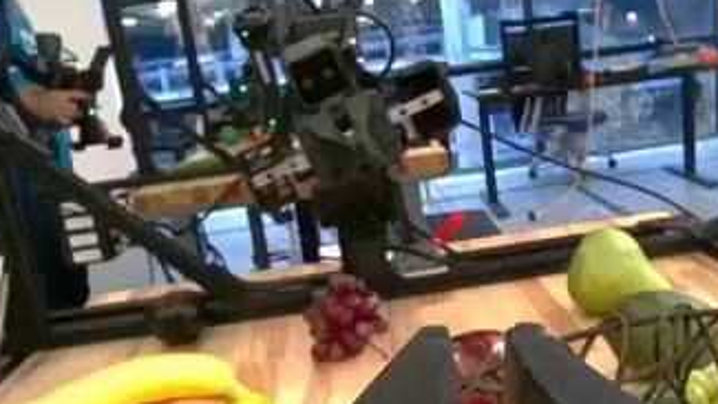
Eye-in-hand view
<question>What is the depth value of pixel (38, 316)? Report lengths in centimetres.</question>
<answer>76.7 cm</answer>
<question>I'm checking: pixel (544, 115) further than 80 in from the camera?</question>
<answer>Yep</answer>
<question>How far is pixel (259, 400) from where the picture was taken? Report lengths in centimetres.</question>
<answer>47.7 cm</answer>
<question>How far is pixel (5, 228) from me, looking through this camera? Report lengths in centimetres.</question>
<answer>74.4 cm</answer>
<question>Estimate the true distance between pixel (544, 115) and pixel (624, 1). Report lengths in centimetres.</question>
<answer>93.6 cm</answer>
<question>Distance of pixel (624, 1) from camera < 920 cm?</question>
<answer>Yep</answer>
